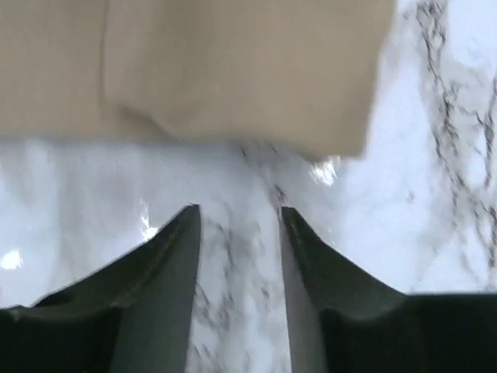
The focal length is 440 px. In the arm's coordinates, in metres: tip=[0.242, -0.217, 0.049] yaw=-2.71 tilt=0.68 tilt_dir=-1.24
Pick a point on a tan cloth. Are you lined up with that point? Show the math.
Tan cloth: at (244, 27)
Going straight down, the gripper lands at: (236, 191)
Gap right in the image: about 0.003 m
Gap up in the image: about 0.064 m
Image right, in the arm's axes = (cos(yaw), sin(yaw)) = (cos(-2.71), sin(-2.71)) = (-0.908, -0.418)
Image up, in the arm's axes = (-sin(yaw), cos(yaw)) = (0.418, -0.908)
Move = gap right * image right + gap up * image up = 0.003 * (-0.908, -0.418) + 0.064 * (0.418, -0.908) = (0.024, -0.059) m
Goal = tip + move = (0.242, -0.217) + (0.024, -0.059) = (0.266, -0.276) m
Length of the move = sqrt(0.024^2 + (-0.059)^2) = 0.064 m
Lined up (within 0.02 m)? 0.064 >= 0.02, so no
